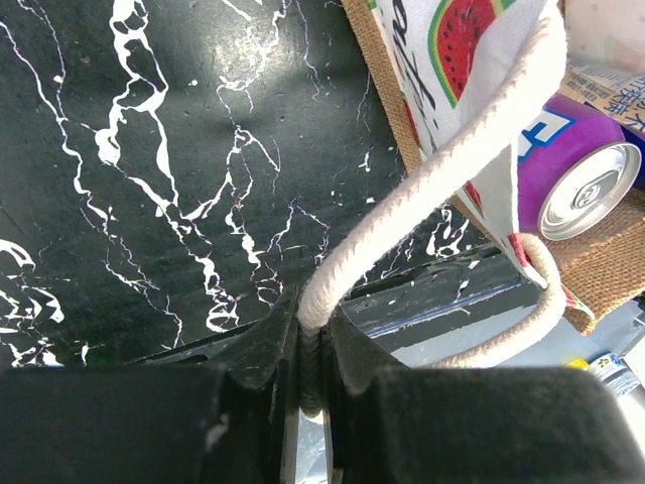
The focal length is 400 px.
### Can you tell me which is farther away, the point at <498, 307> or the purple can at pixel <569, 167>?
the point at <498, 307>

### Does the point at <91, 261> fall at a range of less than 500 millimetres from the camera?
yes

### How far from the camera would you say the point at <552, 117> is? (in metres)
roughly 0.181 metres

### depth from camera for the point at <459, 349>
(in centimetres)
roughly 53.5 centimetres

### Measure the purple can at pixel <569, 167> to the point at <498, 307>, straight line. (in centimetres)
roughly 35.4 centimetres

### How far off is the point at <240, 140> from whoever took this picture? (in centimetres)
roughly 23.1 centimetres

